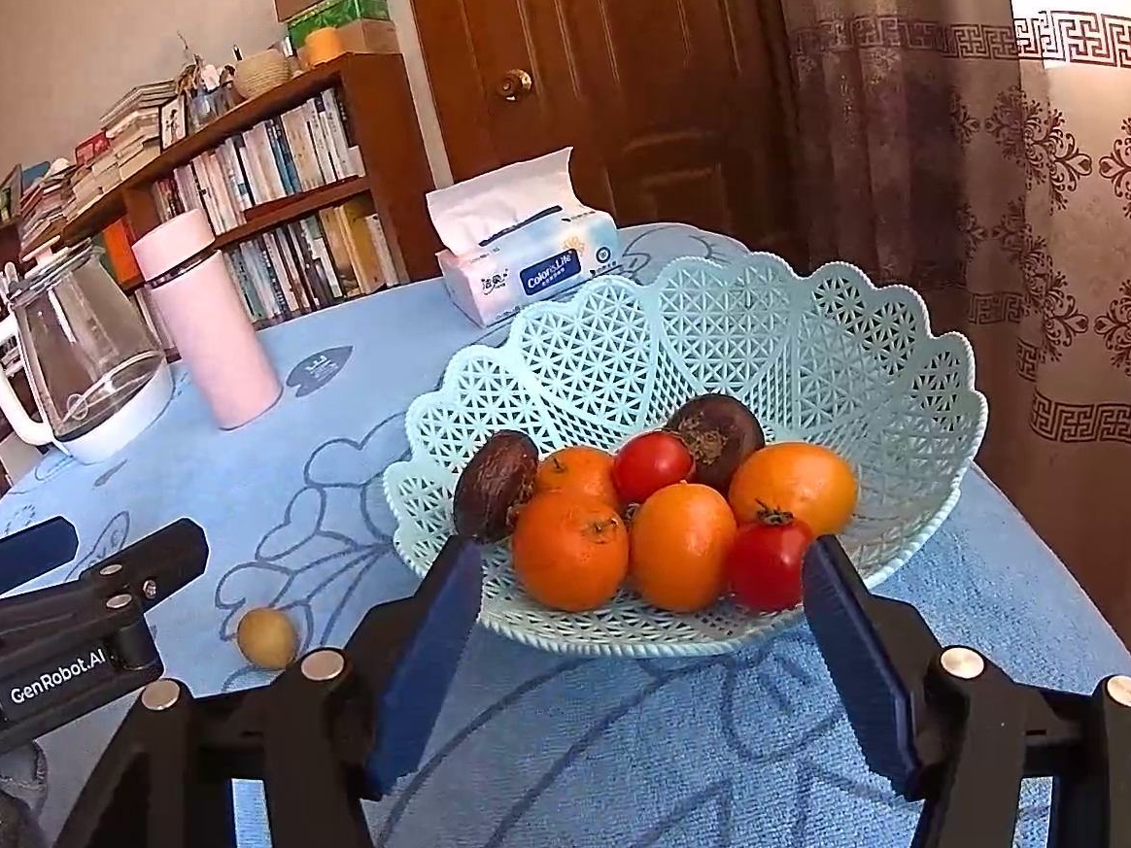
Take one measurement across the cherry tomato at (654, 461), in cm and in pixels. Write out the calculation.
True size: about 2.8 cm
Opposite edges: (613, 482), (685, 446)
Apparent size = sqrt((685 - 613)^2 + (482 - 446)^2) = 80 px
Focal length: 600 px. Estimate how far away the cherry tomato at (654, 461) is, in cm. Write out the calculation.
Distance from the camera = focal length * true size / apparent size = 600 * 2.8 / 80 = 21.0 cm
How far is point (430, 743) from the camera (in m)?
0.16
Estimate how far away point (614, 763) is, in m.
0.15
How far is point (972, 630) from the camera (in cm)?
15.5
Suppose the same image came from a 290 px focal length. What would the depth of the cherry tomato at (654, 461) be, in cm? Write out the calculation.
Distance from the camera = focal length * true size / apparent size = 290 * 2.8 / 80 = 10.2 cm
